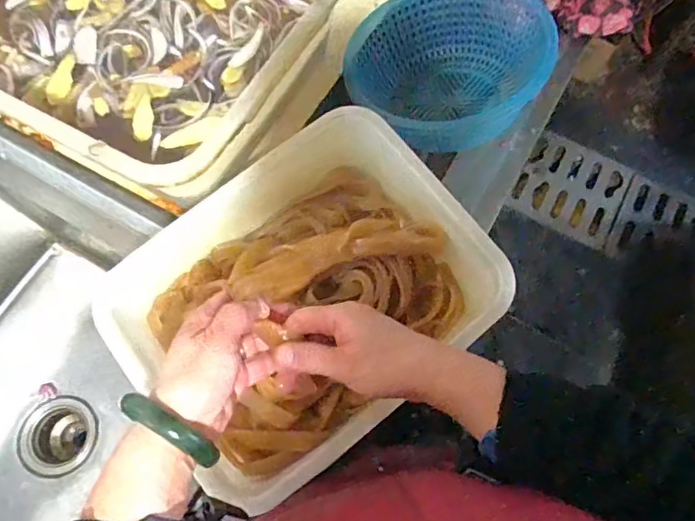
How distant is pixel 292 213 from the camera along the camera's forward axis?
1.933 ft

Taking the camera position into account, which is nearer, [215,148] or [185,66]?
[215,148]

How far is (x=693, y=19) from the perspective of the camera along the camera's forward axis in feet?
4.896

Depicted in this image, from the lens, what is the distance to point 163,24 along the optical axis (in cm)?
64.3

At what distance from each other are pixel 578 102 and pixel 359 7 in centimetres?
119.9

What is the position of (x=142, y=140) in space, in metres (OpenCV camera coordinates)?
(-0.224, -0.131, 0.591)

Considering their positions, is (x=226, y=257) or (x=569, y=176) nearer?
(x=226, y=257)

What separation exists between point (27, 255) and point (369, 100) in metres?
0.603

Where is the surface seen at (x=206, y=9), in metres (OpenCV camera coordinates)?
(-0.170, -0.304, 0.652)

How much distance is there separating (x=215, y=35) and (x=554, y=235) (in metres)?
1.173

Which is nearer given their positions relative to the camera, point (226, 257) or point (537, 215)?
point (226, 257)

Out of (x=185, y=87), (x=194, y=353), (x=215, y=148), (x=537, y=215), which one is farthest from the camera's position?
(x=537, y=215)

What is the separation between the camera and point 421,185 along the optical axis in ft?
1.724

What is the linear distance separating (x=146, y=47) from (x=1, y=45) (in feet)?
0.547

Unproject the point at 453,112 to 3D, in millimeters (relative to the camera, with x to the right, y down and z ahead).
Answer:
(136, -188, 675)

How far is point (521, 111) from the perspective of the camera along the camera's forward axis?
2.106 ft

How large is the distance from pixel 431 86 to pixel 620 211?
1.076 m

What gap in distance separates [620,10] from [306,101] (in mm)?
437

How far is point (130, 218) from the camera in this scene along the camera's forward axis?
656 mm

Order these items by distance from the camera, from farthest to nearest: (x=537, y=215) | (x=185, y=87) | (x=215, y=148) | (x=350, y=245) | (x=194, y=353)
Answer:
(x=537, y=215), (x=185, y=87), (x=350, y=245), (x=215, y=148), (x=194, y=353)

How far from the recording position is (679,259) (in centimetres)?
141.0

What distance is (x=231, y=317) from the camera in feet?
1.250

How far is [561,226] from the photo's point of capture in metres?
1.520
